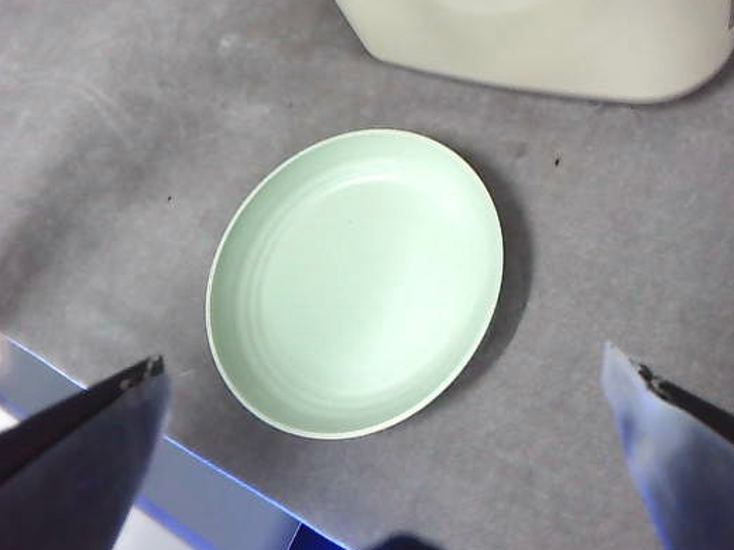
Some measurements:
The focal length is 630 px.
The distance between the camera and point (549, 82) comes out to 14.6 inches.
Point (328, 515) and point (212, 460) are 3.5 inches apart.
Comparing point (558, 457) with point (212, 460), the object at greater depth is point (212, 460).
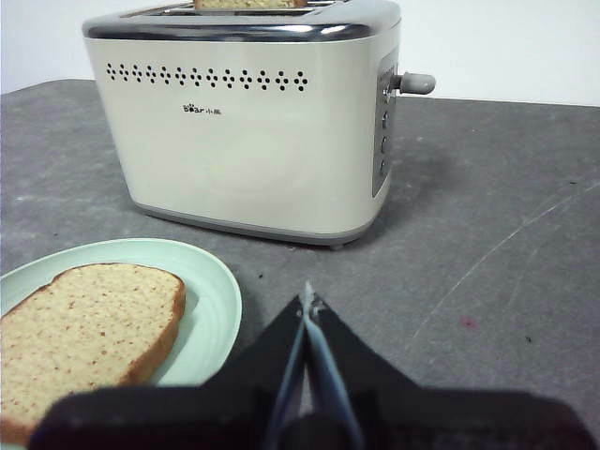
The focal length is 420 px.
The distance between the camera and point (479, 274) comes out to 13.1 inches.
Point (389, 218) and point (479, 274) are 4.1 inches apart.
Comparing point (18, 277) with point (565, 26), the object at greater depth is point (565, 26).
